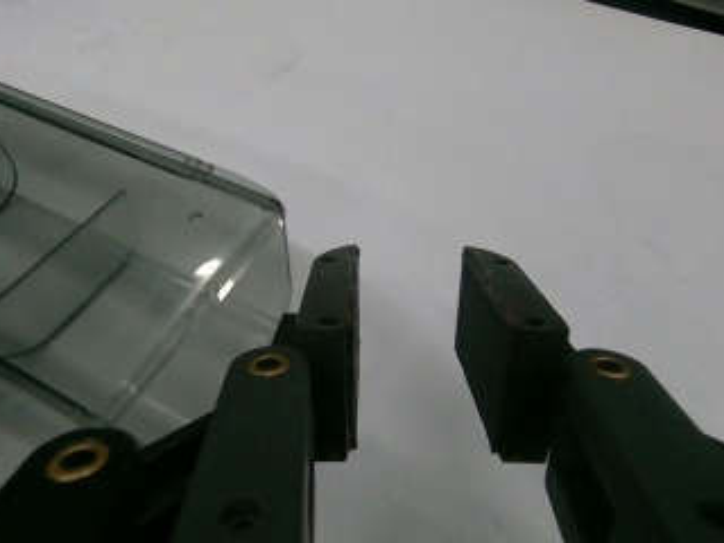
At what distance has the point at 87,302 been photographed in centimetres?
16.1

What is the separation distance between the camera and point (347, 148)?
0.213 m

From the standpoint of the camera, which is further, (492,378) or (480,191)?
(480,191)

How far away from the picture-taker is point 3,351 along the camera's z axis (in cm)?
15.0

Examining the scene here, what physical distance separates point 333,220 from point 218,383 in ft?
0.242

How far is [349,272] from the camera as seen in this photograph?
0.313 feet

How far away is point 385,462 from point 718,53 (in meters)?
0.299

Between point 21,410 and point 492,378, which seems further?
point 21,410

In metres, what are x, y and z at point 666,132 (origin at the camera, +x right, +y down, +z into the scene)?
(0.143, -0.066, 0.228)

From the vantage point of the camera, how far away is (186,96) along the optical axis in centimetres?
23.3

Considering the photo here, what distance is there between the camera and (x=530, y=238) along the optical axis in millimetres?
184

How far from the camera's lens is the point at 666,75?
0.846ft

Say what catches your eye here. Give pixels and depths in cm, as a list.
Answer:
- box (62,261): 17.1 cm

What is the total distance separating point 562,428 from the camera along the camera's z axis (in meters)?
0.072

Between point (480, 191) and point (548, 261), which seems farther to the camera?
point (480, 191)

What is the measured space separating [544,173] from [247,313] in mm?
135

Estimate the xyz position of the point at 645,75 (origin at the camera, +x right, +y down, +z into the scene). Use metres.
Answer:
(0.151, -0.104, 0.257)

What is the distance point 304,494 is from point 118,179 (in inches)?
7.19
